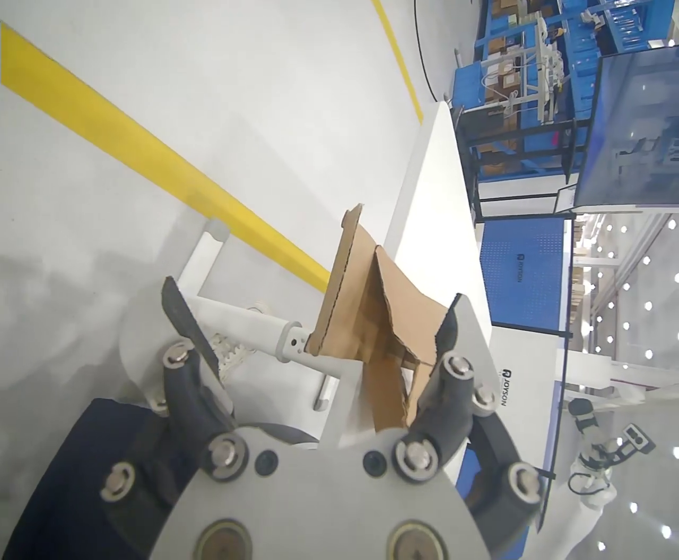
distance from camera to pixel [441, 37]? 2.09 m
How far apart, point to point, are pixel [498, 71] and pixel [471, 35]? 1.04 m
Checking: how far is pixel [498, 71] from my camera right now? 2.52 m
How far does pixel [72, 147] lie from the point of view of this shot? 0.46 m
Could you work out the distance between pixel [441, 37] and pixel [72, 147]? 2.95 m
I'd like the distance from the camera to pixel [588, 161]. 1.82 m
Any idea how far pixel [588, 161] is from pixel [515, 338]? 1.92 m
Depth estimate for pixel [471, 35], please. 2.99 m
